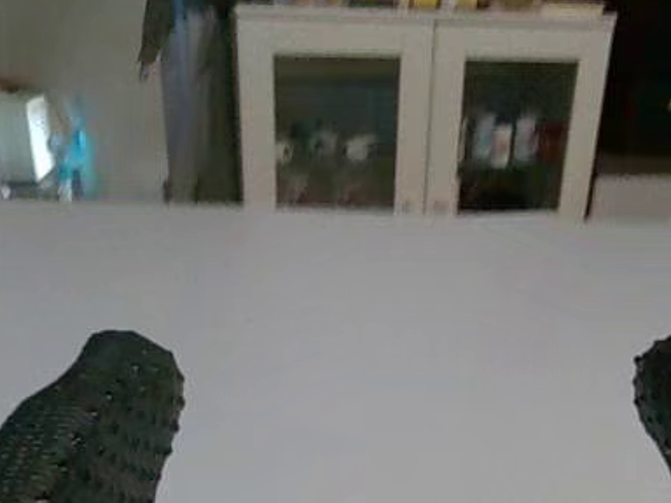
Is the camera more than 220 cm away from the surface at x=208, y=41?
No
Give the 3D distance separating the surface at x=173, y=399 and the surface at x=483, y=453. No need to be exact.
Approximately 20 cm
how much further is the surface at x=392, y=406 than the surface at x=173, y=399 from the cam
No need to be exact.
Approximately 20 cm
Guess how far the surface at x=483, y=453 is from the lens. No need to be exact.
Approximately 27 cm
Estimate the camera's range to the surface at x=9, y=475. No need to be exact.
Approximately 7 cm
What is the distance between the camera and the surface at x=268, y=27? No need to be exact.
Approximately 109 cm
